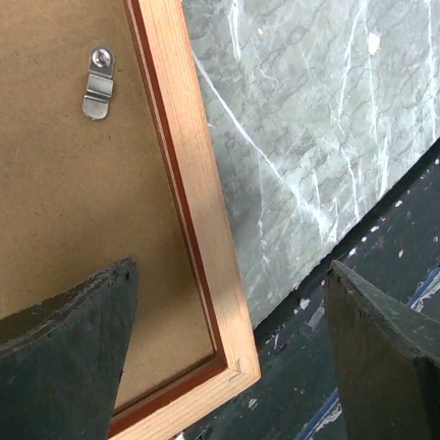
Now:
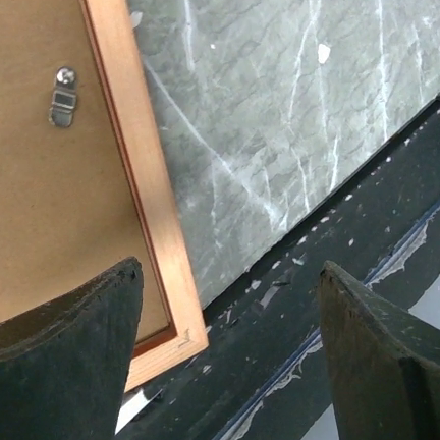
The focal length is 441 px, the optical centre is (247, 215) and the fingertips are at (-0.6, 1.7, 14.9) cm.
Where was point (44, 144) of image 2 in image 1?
[75, 139]
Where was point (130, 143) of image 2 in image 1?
[177, 138]
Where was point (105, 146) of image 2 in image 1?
[145, 143]
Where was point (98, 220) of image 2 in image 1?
[137, 231]
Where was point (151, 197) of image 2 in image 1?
[199, 204]
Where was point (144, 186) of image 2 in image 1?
[191, 190]
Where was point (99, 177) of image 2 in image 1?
[138, 181]
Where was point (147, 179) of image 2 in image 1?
[195, 182]
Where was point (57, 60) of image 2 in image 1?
[92, 39]
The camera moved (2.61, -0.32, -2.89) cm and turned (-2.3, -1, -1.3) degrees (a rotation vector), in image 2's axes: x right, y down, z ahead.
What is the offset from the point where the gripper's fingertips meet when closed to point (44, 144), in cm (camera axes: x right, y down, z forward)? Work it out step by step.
Same point in image 1: (75, 139)
Lens distortion: small
Without the rotation = (75, 139) rotated by (2.3, 1, 1.3) degrees = (84, 117)
Disparity in x = 84 - 44 = 40 px
Pixels from centre = 84 - 247 = -163 px
Depth = (focal length · move right - pixels from centre · move ahead) / disparity = (441 · 2.61 - (-163) · (-2.89)) / 40 = (1151.01 - 471.07) / 40 = 679.94 / 40 = 17.0 cm
Right of the camera = (x - centre x) · depth / focal length = (44 - 247) · 17.0 / 441 = -7.8 cm
Down from the camera = (y - centre y) · depth / focal length = (144 - 215) · 17.0 / 441 = -2.7 cm
From the fingertips = (right, down, depth) - fingertips = (-7.8, -2.7, 17.0) - (-0.6, 1.7, 14.9) = (-7.2, -4.4, 2.1) cm
Is that point where the fingertips would close? no
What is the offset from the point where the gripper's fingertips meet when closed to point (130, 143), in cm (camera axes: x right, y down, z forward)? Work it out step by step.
Same point in image 1: (177, 138)
Lens distortion: small
Without the rotation = (177, 138) rotated by (2.3, 1, 1.3) degrees = (186, 118)
Disparity in x = 186 - 130 = 56 px
Pixels from centre = 186 - 247 = -61 px
Depth = (focal length · move right - pixels from centre · move ahead) / disparity = (441 · 2.61 - (-61) · (-2.89)) / 56 = (1151.01 - 176.29) / 56 = 974.72 / 56 = 17.4 cm
Right of the camera = (x - centre x) · depth / focal length = (130 - 247) · 17.4 / 441 = -4.6 cm
Down from the camera = (y - centre y) · depth / focal length = (143 - 215) · 17.4 / 441 = -2.8 cm
From the fingertips = (right, down, depth) - fingertips = (-4.6, -2.8, 17.4) - (-0.6, 1.7, 14.9) = (-4.0, -4.5, 2.5) cm
Is that point where the fingertips would close? no
